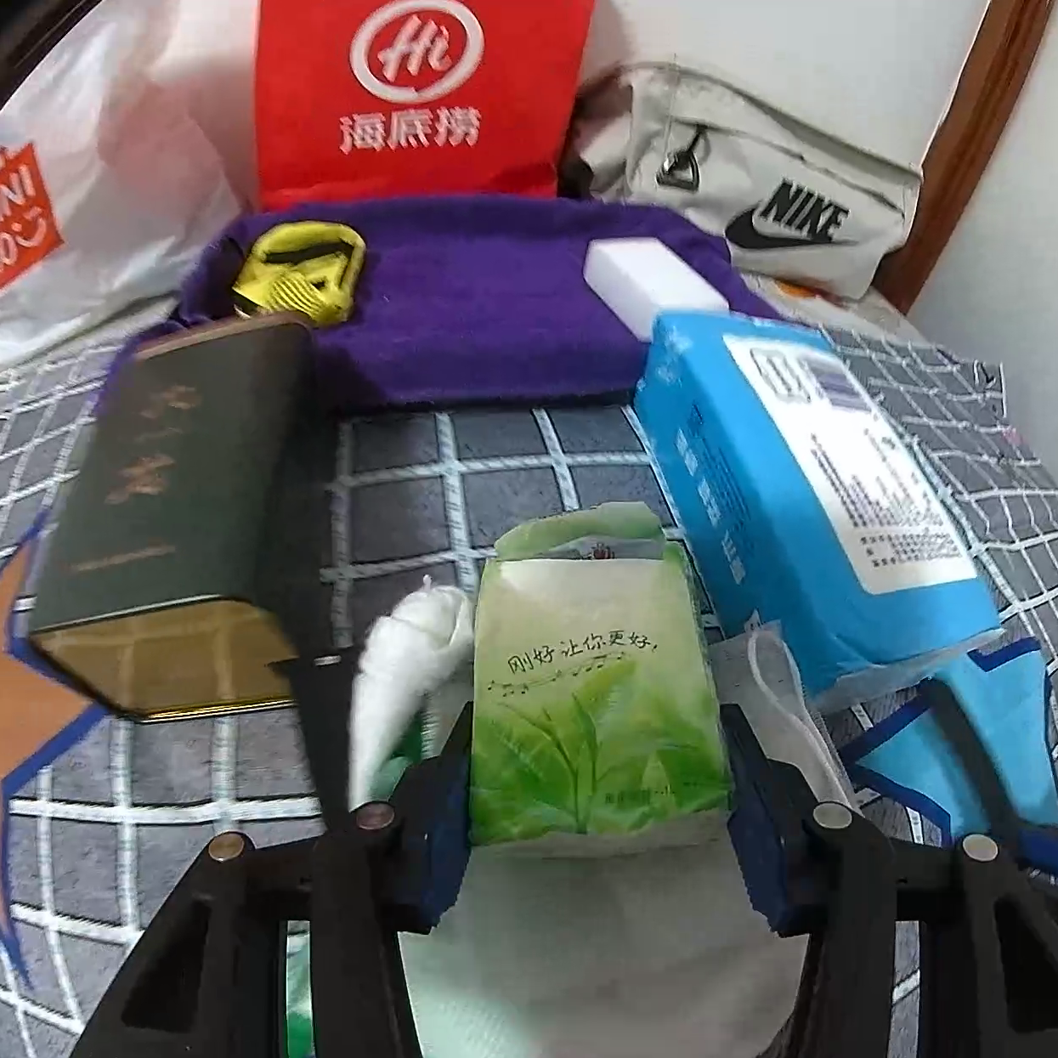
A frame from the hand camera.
(1) To get the green tissue pack over to the purple towel at pixel (483, 308), would it have to move closer to the camera or farther from the camera?
Solution: Farther.
(2) left or right: which way must the dark green tin box at pixel (176, 521) shift to be centred horizontally in the frame?
Solution: Right.
(3) When the white plastic bag at pixel (610, 972) is moved to the dark green tin box at pixel (176, 521), does it go right or left in the photo?
Solution: Left.
(4) Using the green tissue pack as the origin, is the large blue tissue package up or down along the image's vertical axis?
Solution: Up.
(5) The dark green tin box at pixel (176, 521) is fixed in place; which horizontal direction should the purple towel at pixel (483, 308) be shifted to reach it?
Solution: Left.
(6) is the white block at pixel (653, 279) farther from the camera than the white plastic bag at pixel (610, 972) or closer? one word please
Solution: Farther.
